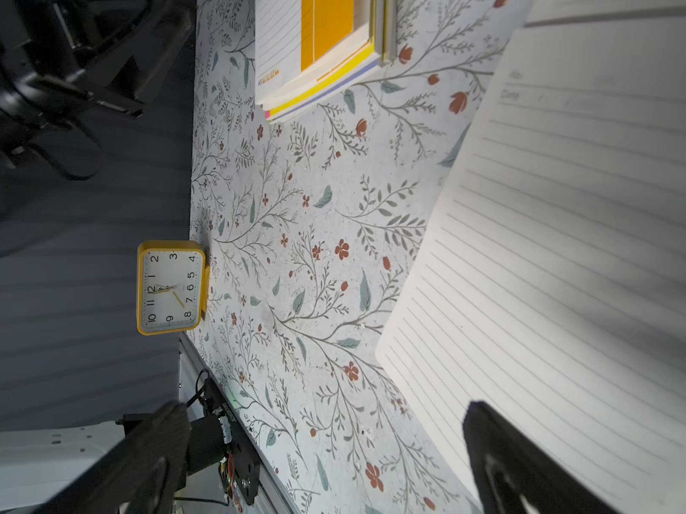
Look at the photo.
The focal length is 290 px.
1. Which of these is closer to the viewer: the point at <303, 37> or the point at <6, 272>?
the point at <303, 37>
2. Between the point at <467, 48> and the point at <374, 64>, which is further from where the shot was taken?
the point at <374, 64>
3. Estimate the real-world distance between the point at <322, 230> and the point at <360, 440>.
170 mm
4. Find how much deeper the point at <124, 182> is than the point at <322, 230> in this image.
257 mm
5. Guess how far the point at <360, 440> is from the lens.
240 mm
